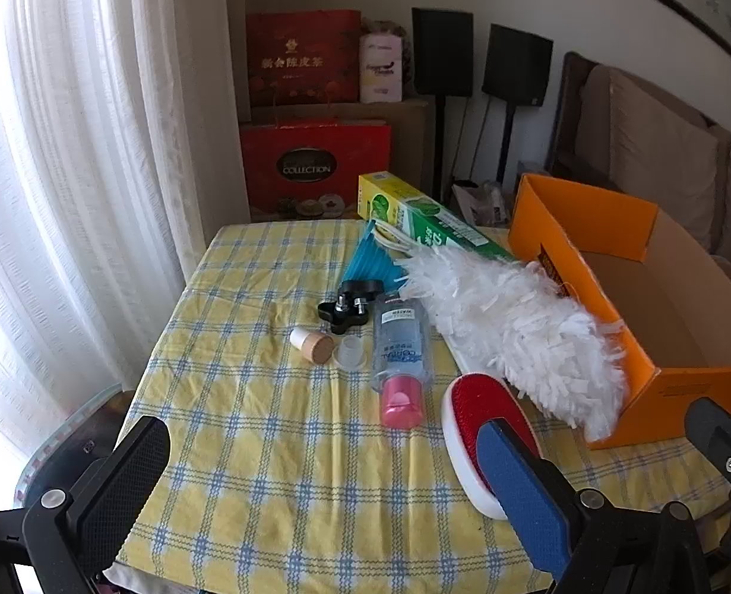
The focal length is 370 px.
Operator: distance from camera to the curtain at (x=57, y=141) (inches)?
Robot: 10.4 inches from the camera.
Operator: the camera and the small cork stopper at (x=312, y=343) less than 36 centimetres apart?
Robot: yes
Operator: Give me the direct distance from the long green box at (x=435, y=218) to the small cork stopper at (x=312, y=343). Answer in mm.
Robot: About 180 millimetres apart.
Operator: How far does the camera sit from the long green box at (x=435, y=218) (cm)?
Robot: It's 36.1 centimetres away.
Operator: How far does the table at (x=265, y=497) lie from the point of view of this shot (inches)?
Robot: Close to 7.8 inches.
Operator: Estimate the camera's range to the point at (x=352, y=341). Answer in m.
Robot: It's about 0.308 metres away.
